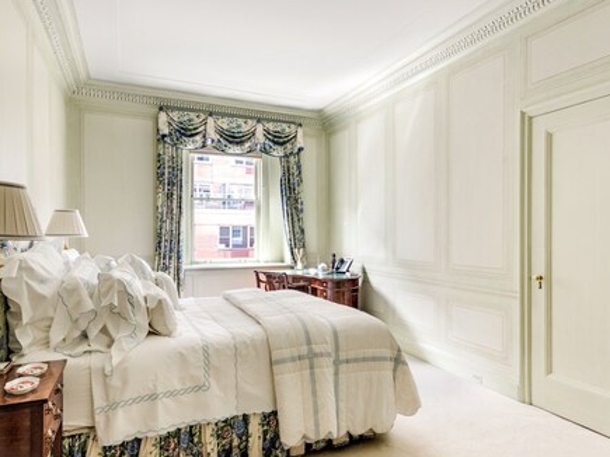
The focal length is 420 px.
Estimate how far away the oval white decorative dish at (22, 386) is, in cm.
144.2
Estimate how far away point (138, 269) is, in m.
2.795
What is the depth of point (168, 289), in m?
2.879
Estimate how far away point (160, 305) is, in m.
2.230
